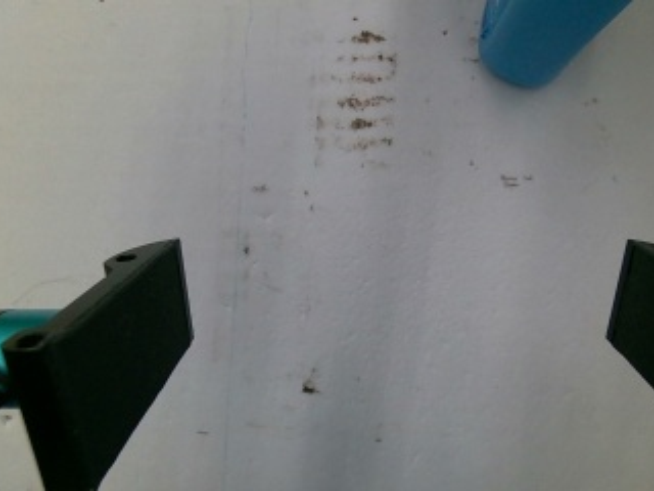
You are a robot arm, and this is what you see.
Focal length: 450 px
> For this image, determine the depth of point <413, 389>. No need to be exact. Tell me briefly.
In camera coordinates, point <413, 389> has a depth of 218mm.
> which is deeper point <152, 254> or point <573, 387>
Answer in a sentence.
Of the pair point <152, 254> and point <573, 387>, the one farther out is point <573, 387>.
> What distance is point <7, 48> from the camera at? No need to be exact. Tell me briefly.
The camera's distance to point <7, 48> comes out to 244mm.
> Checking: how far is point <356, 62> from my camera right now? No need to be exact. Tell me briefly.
The distance from the camera to point <356, 62> is 227mm.
